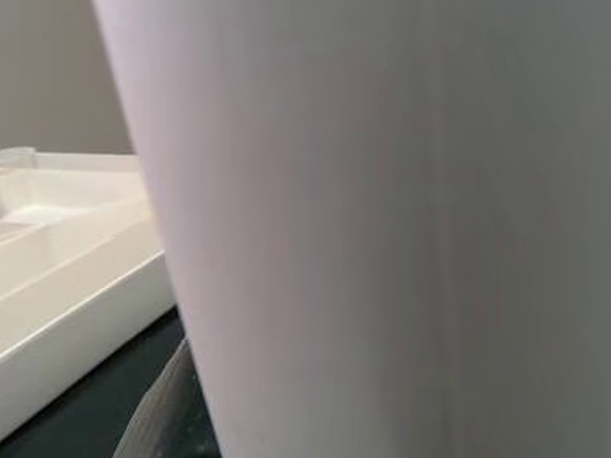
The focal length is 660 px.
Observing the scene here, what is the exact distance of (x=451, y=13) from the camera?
4.0cm

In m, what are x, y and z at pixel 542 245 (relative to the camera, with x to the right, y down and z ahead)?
(0.017, 0.001, 0.047)

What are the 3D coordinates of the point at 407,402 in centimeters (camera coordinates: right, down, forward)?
(0.8, 1.4, 5.3)

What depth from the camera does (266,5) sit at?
0.043 m

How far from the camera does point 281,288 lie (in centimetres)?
5.2

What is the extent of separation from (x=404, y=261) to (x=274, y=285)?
0.011m

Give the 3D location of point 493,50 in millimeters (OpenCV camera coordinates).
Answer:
(12, -12, 41)

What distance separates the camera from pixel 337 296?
0.164ft

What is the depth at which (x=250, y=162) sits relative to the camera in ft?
0.160

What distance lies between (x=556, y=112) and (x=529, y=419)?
0.085ft

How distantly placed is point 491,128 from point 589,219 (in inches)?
0.43

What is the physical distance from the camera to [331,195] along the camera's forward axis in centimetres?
4.7

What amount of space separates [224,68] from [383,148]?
0.041ft

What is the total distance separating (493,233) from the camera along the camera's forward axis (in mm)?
46

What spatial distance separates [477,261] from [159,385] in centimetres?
4.1

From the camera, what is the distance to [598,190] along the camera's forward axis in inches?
1.81

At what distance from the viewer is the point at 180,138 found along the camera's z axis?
52mm
